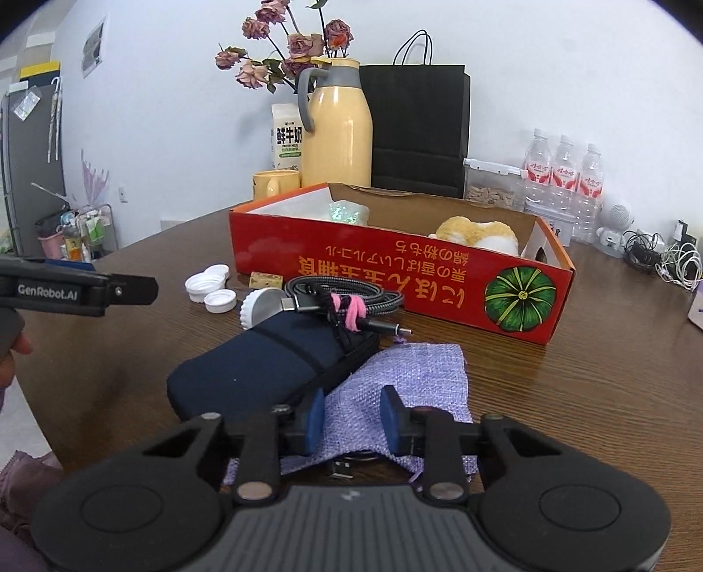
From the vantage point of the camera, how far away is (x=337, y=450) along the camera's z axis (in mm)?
135

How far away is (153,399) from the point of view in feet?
0.600

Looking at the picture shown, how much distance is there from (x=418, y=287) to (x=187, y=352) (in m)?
0.193

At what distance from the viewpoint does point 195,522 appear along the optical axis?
4.3cm

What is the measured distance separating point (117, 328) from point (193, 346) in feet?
0.326

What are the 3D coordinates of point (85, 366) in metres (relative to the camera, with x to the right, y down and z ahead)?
(-0.220, 0.040, 0.201)

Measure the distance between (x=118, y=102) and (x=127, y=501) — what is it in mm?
1888

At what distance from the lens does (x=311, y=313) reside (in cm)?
21.8

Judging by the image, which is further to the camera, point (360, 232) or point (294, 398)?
point (360, 232)

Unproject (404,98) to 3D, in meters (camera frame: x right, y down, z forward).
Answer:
(0.108, -0.456, 0.564)

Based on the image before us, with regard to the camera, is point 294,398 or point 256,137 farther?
point 256,137

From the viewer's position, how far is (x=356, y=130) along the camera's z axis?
0.531 meters

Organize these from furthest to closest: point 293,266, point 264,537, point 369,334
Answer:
point 293,266 > point 369,334 > point 264,537

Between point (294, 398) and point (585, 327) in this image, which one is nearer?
point (294, 398)

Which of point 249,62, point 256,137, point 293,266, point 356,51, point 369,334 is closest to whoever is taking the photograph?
point 369,334

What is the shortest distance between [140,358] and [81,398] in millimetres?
61

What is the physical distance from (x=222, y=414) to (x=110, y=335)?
0.190m

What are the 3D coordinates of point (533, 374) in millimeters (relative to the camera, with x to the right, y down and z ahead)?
(135, 42, 215)

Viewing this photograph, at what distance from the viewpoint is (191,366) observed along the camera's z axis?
0.167 meters

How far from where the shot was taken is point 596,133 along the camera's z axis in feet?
1.581

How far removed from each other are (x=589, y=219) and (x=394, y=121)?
18.55 inches

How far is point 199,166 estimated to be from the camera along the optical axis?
1.018m

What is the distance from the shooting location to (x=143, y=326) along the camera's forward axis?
0.835 feet
